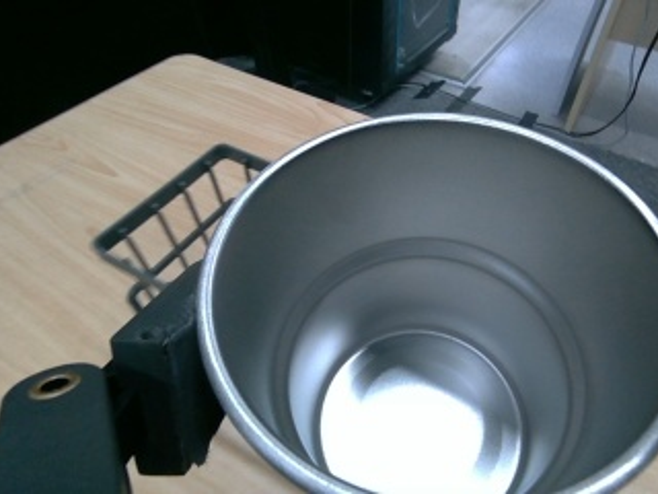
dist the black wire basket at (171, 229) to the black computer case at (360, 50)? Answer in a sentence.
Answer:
The distance is about 135.7 centimeters.
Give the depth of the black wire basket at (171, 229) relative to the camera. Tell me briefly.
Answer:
Roughly 35.4 centimeters.
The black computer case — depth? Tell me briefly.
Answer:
Depth: 153.5 centimeters.
